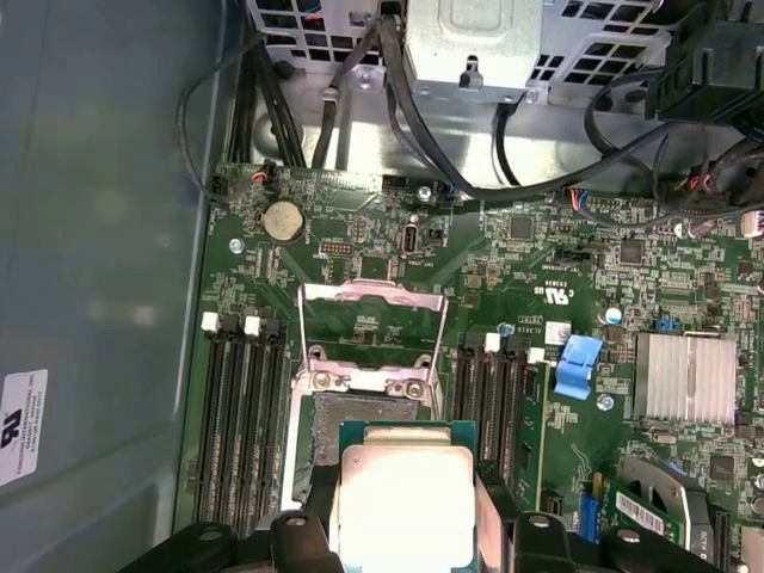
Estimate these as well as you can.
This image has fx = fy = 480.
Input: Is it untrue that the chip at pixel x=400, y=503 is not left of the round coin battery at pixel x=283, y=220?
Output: No
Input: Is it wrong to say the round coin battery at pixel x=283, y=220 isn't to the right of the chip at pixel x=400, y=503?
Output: No
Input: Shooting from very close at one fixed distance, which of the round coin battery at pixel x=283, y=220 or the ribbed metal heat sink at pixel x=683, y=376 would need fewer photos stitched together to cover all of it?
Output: The round coin battery
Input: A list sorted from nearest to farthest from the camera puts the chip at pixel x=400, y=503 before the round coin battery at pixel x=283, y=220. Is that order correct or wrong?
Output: Correct
